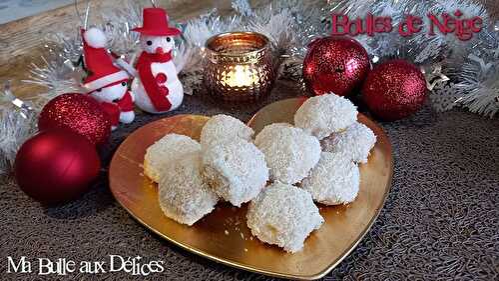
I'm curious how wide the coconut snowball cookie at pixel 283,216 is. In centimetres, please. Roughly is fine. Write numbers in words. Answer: five centimetres
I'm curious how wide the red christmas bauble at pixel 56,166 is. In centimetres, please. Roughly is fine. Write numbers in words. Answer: six centimetres
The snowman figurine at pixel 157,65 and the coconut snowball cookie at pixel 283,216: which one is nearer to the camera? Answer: the coconut snowball cookie
